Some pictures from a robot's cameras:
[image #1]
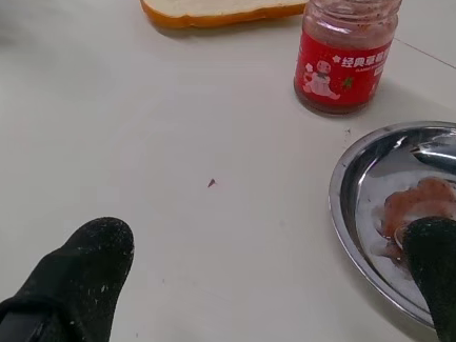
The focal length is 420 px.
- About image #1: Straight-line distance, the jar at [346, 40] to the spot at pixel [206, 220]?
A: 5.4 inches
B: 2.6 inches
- A
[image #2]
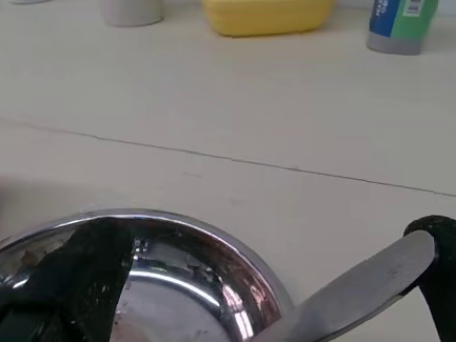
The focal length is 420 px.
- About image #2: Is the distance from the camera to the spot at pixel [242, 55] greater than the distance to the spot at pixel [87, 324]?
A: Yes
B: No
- A
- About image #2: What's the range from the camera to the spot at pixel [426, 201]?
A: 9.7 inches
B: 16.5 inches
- A
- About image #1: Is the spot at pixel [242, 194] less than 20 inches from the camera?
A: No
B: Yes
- B
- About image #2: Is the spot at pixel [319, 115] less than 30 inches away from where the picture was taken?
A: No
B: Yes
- B
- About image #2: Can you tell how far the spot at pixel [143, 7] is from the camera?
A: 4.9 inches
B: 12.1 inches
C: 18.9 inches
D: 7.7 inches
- C
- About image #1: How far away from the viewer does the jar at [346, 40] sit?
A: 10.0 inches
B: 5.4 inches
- A
